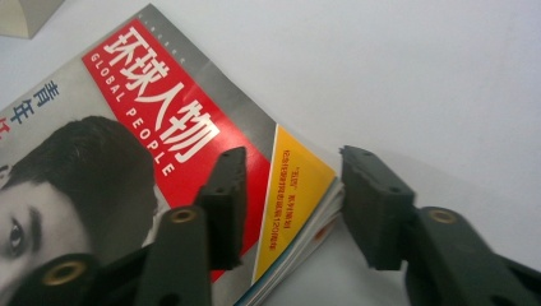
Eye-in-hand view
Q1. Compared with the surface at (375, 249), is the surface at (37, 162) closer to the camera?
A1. no

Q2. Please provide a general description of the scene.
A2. A printed publication with a red title panel, a yellow corner and part of a person's face on its cover lies on a plain white surface. The dark fingers of a gripper extend into the view from the bottom, on either side of the publication's corner. Part of a pale object is visible in the upper left corner.

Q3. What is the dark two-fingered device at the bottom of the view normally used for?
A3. It is normally used for grasping and holding objects.

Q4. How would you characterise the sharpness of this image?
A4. Somewhat soft and slightly grainy.

